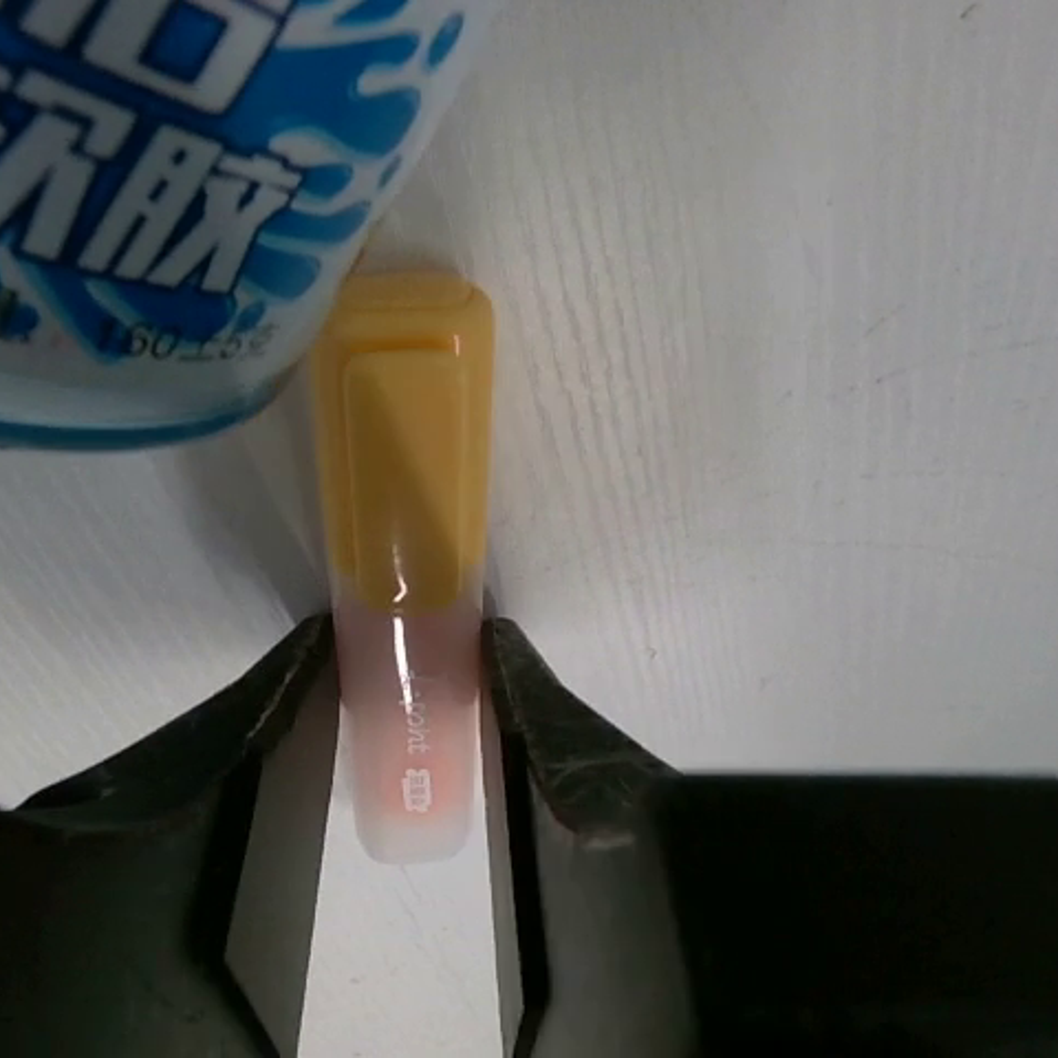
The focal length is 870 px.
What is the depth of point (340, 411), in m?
0.108
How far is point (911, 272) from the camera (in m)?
0.114
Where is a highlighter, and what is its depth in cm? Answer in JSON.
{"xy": [400, 364], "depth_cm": 10.4}
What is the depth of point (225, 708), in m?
0.100
